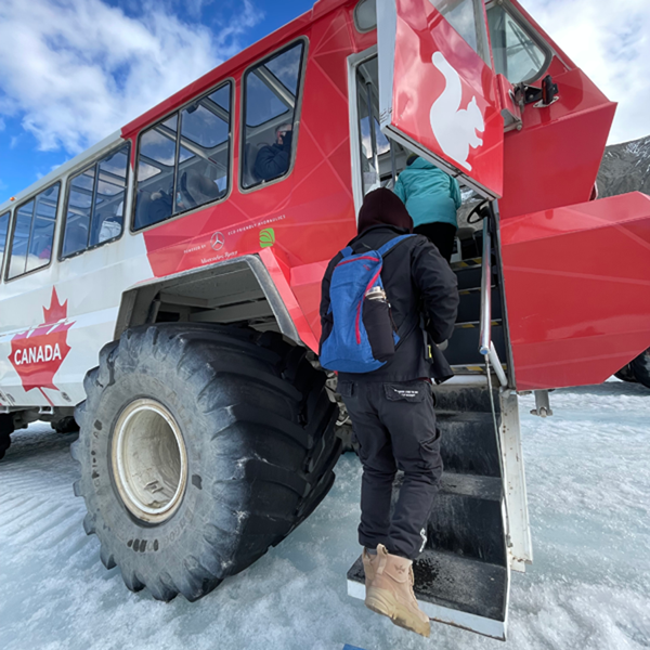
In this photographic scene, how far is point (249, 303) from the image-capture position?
2893 millimetres

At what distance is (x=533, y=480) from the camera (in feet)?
9.37

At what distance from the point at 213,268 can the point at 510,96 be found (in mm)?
1599

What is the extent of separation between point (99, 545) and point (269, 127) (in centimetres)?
266

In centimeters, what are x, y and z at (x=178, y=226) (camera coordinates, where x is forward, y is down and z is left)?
(254, -61, 91)

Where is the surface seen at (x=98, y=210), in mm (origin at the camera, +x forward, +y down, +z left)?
(3182, -887, 1762)

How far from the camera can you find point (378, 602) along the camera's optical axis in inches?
53.4

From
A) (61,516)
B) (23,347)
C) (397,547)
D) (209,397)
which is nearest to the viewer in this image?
(397,547)

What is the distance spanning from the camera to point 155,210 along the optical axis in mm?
2732

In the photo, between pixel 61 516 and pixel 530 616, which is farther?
pixel 61 516

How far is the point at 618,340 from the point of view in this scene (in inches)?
59.6

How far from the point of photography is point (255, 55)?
2.29 meters

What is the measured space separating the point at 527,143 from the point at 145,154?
7.94 ft

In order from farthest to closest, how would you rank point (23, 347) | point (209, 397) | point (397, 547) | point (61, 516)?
point (23, 347) → point (61, 516) → point (209, 397) → point (397, 547)

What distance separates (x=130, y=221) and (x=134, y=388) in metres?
1.36

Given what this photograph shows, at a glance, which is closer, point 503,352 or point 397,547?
point 397,547

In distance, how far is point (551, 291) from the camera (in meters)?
1.55

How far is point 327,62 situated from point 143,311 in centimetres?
180

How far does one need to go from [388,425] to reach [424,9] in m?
1.51

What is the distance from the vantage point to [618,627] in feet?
4.97

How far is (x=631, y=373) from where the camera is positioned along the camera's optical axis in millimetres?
6316

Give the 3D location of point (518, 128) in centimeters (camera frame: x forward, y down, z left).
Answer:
(177, -85, -83)

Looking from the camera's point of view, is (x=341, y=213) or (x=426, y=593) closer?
(x=426, y=593)
